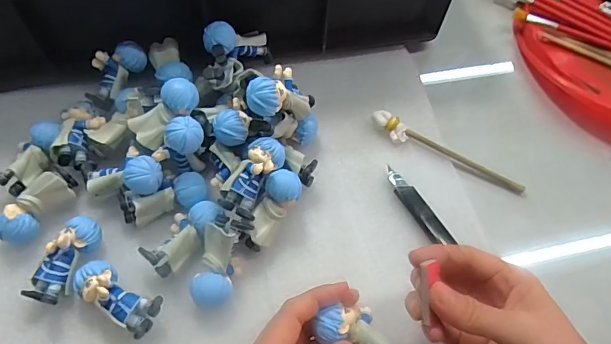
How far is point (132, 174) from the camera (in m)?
0.32
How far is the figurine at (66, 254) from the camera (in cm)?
31.1
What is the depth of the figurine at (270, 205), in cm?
33.1
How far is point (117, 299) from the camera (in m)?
0.29
